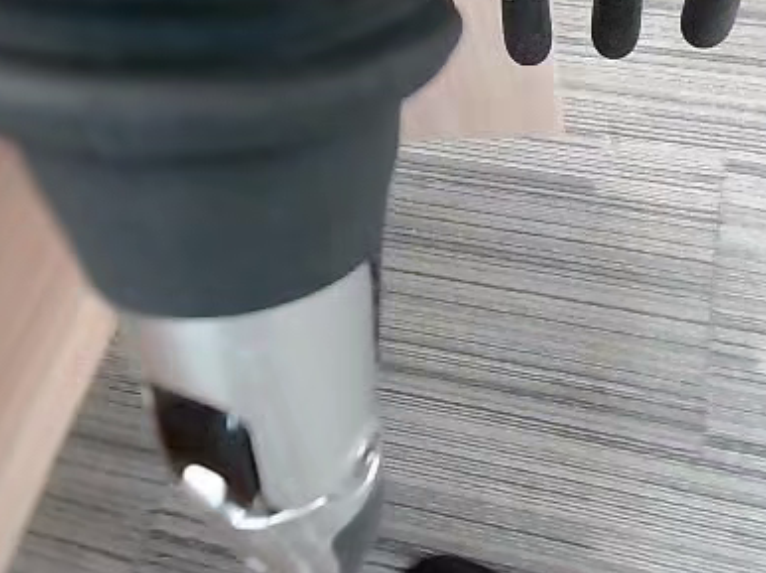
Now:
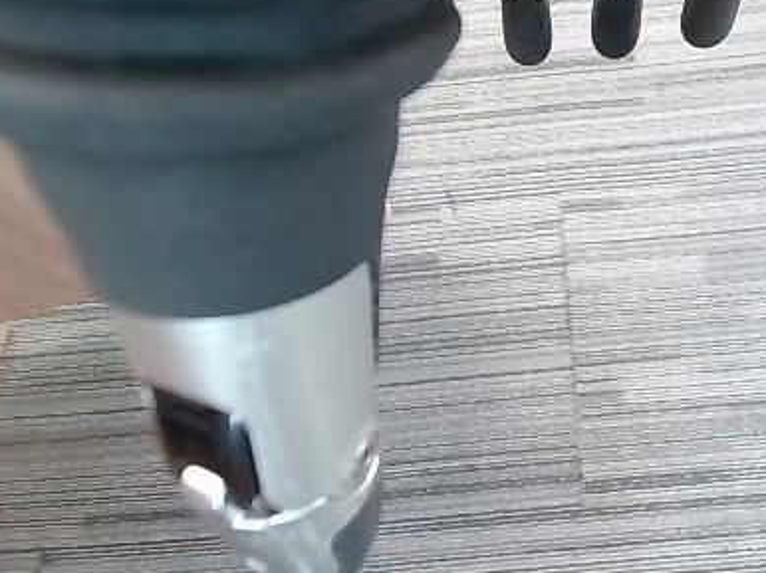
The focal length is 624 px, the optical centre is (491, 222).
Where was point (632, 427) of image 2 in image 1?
[760, 397]
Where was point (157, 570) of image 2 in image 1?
hidden
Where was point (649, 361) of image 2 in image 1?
out of view
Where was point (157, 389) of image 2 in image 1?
on the gripper
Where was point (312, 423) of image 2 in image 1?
on the gripper
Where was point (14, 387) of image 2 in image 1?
hidden
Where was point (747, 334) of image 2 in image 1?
out of view
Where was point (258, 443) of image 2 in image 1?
on the gripper
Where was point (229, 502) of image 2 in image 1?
on the gripper
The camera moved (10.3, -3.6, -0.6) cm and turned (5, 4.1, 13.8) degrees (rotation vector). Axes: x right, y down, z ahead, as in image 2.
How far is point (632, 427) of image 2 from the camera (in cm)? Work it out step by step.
In image 1: (760, 397)
Lens distortion: small
With the camera's turn undone = (760, 397) rotated by (-5, -4.1, -13.8) degrees = (754, 386)
Shift in x = 754 - 632 = 122 px
Pixels from centre = 754 - 491 = 263 px
Depth = (focal length · move right - pixels from centre · move ahead) / shift = (624 · 10.3 - 263 · (-0.6)) / 122 = (6427.2 - (-157.8)) / 122 = 6585 / 122 = 54.0 cm
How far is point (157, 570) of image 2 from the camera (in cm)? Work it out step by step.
In image 1: hidden, so can't triangulate
Depth ≈ 52.1 cm
